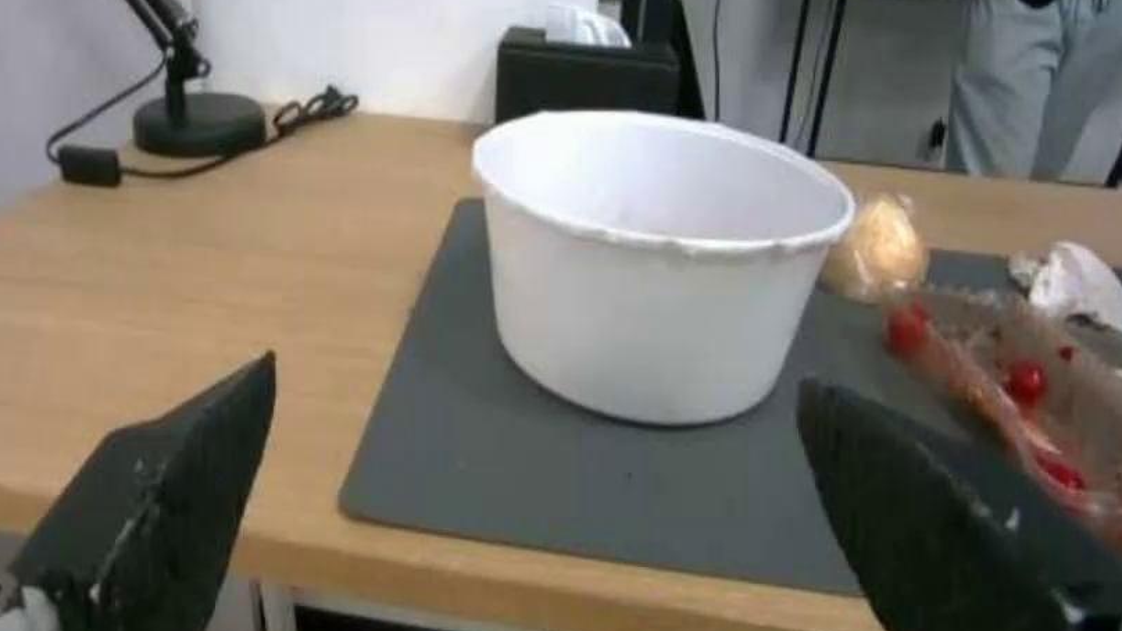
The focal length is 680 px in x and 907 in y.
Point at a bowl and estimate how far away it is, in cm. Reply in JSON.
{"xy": [664, 261], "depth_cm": 32.9}
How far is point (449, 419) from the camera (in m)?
0.384
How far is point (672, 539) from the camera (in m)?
0.319
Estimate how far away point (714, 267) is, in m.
0.328
